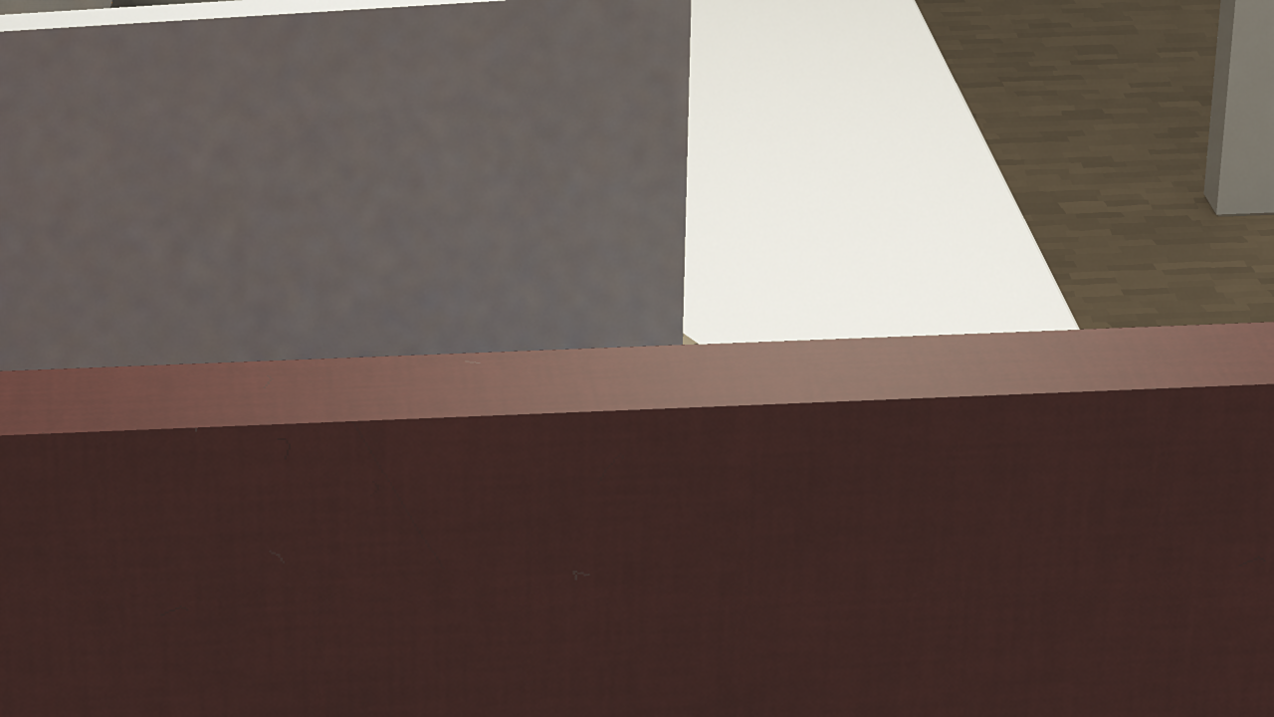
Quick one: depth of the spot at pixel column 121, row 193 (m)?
1.099
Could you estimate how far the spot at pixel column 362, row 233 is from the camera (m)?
1.120
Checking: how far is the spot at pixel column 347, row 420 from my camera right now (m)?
0.564
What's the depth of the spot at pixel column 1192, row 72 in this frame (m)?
3.558
